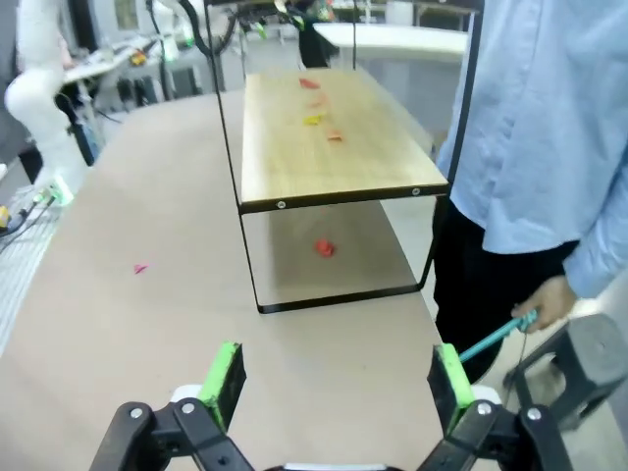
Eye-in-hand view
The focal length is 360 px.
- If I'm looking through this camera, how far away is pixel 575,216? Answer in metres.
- 0.377 metres
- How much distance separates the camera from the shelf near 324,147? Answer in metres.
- 0.348 metres
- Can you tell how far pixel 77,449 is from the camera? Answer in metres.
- 0.305 metres
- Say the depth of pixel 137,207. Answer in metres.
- 0.640 metres
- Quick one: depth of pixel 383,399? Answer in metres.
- 0.318 metres
